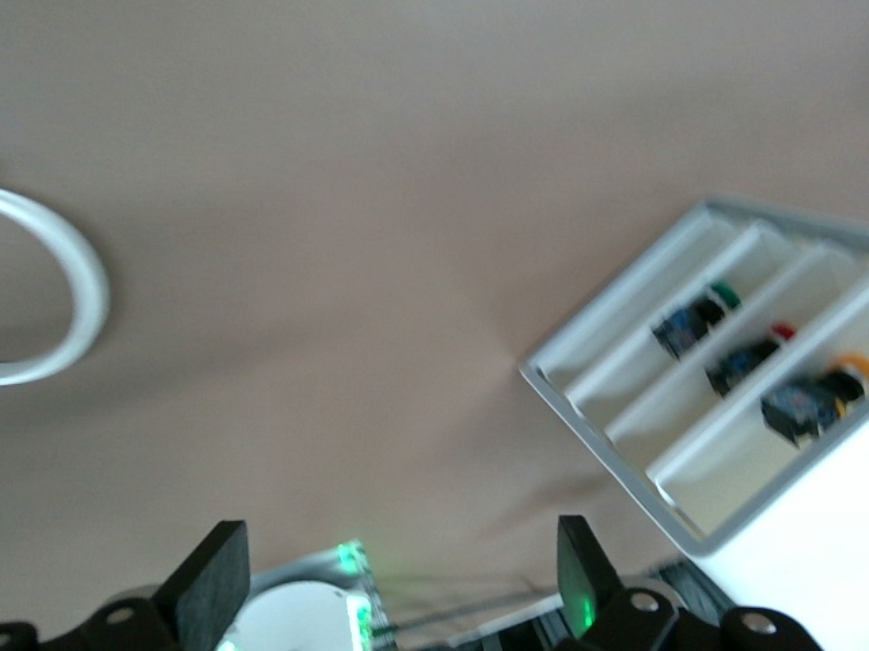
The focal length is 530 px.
How far is the button at (818, 399) from the end effector fingertips, in mm?
Answer:
It's 358 mm.
